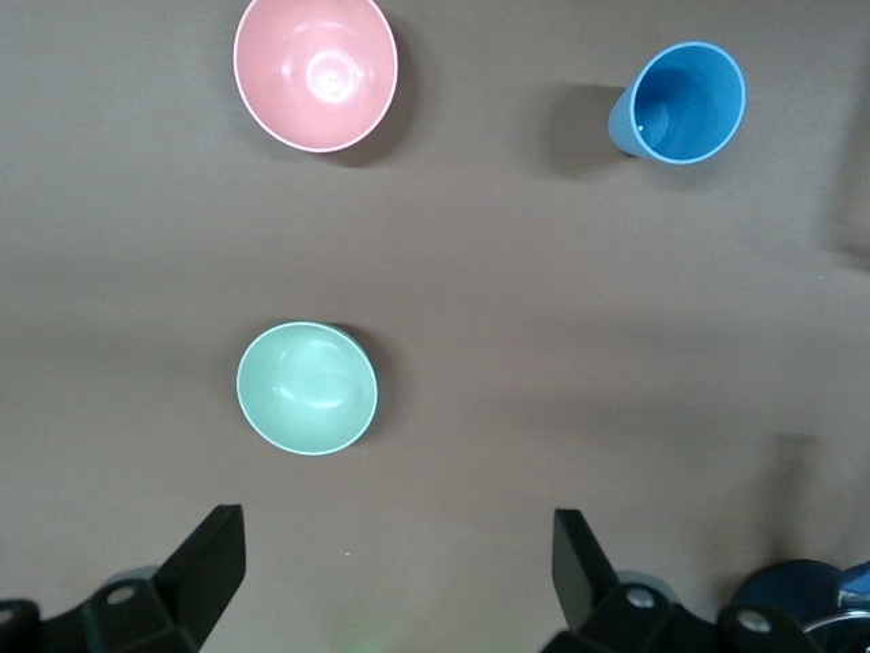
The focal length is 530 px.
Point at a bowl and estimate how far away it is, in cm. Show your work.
Pixel: (316, 61)
Edge pixels: (235, 76), (397, 76)
Span in the image = 397 - 235 = 162 px
True span: about 13.5 cm
Depth = focal length * true span / span in the image = 530 * 13.5 / 162 = 44.2 cm
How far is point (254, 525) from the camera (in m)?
0.599
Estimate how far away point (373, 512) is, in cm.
58.9
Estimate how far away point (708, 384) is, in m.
0.537
